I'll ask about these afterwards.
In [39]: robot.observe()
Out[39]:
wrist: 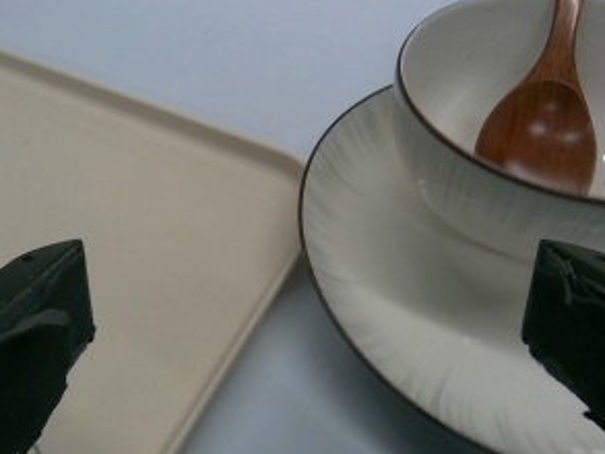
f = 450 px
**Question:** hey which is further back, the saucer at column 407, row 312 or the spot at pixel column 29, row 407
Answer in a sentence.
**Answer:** The saucer at column 407, row 312 is further.

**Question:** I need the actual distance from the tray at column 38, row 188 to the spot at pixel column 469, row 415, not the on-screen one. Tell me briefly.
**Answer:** roughly 224 mm

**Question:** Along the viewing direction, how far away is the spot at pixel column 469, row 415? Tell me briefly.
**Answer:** Depth: 144 mm.

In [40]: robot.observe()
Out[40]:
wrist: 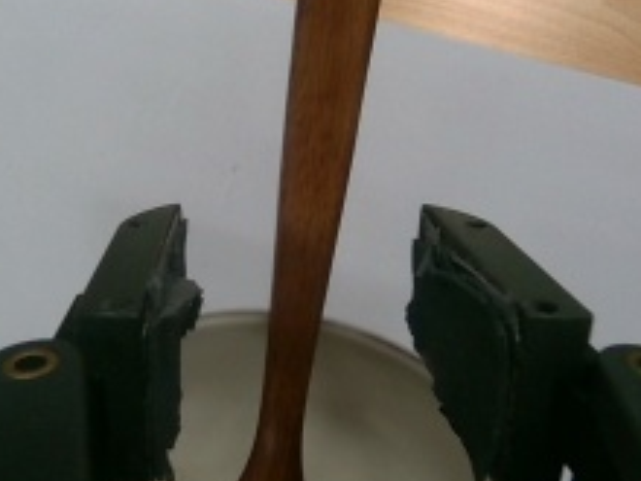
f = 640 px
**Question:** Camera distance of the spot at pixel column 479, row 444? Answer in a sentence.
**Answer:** Its depth is about 82 mm.

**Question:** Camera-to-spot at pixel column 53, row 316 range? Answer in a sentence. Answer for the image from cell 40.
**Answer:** It's roughly 195 mm from the lens.

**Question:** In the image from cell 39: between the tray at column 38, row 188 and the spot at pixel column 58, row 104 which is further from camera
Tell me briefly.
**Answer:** Probably the spot at pixel column 58, row 104.

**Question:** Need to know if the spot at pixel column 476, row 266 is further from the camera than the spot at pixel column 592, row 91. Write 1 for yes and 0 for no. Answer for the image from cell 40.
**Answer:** 0

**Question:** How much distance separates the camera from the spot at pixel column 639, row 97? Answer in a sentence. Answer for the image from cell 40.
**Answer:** The spot at pixel column 639, row 97 sits about 249 mm away.

